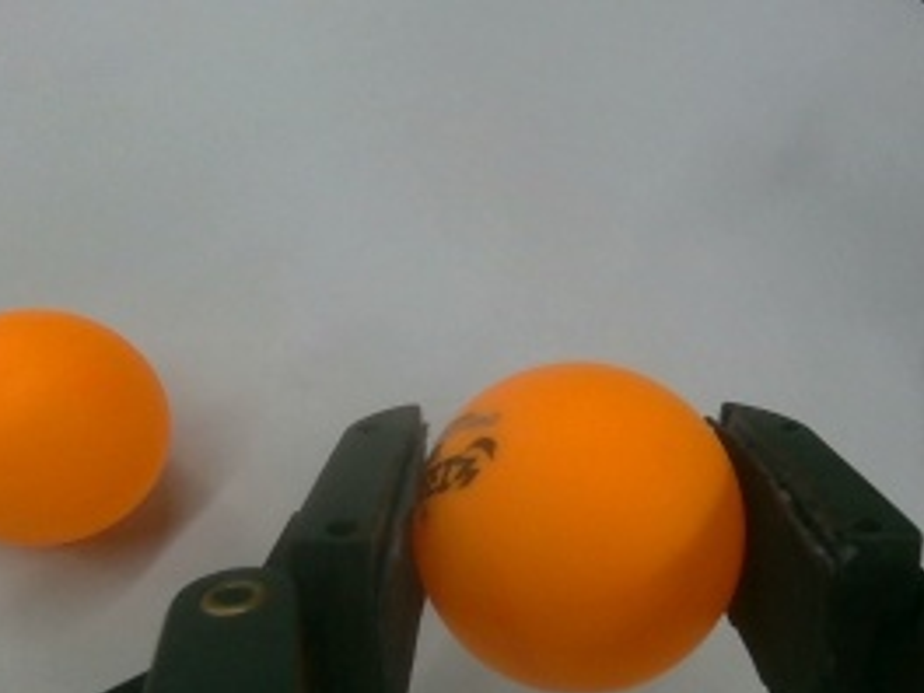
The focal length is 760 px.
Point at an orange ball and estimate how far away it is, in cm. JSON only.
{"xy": [582, 505], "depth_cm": 6.8}
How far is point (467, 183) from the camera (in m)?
0.216
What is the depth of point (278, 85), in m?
0.217
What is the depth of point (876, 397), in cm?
21.2
